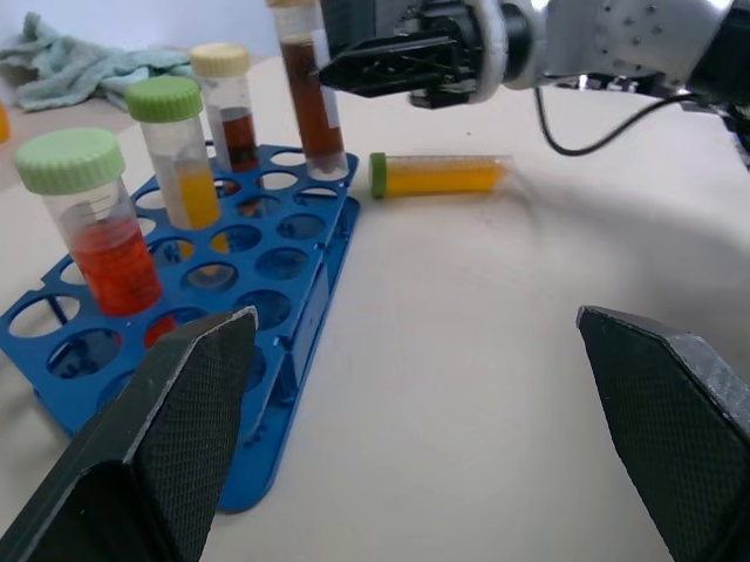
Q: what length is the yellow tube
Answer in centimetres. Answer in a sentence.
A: Measured along its longest side, the yellow tube is about 11.0 centimetres.
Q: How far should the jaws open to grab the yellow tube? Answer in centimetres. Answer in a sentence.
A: The width across the yellow tube works out to 3.1 centimetres.
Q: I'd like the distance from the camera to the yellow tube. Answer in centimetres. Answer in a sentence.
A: The camera is separated from the yellow tube by 37.3 centimetres.
